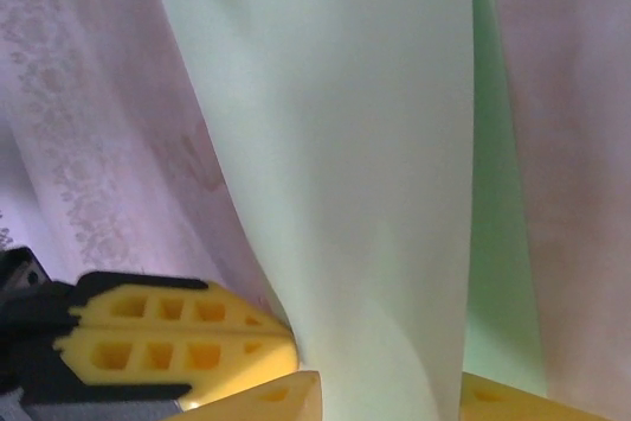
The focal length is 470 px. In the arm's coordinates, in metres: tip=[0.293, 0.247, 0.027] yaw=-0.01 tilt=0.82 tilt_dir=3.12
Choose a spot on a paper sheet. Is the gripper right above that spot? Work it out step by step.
Paper sheet: at (324, 38)
Spot straight below the gripper: (435, 356)
Gap right in the picture ≈ -0.034 m
Gap up in the picture ≈ 0.064 m
Picture right, in the arm's axes = (cos(yaw), sin(yaw)) = (cos(-0.01), sin(-0.01)) = (1.000, -0.010)
Picture up, in the arm's axes = (-sin(yaw), cos(yaw)) = (0.010, 1.000)
Move = gap right × picture right + gap up × picture up = -0.034 × (1.000, -0.010) + 0.064 × (0.010, 1.000) = (-0.033, 0.064) m
New position = tip + move = (0.293, 0.247) + (-0.033, 0.064) = (0.260, 0.311) m
Distance to move = √((-0.033)² + 0.064²) = 0.072 m
Lined up (within 0.02 m)? 0.072 ≥ 0.02, so no
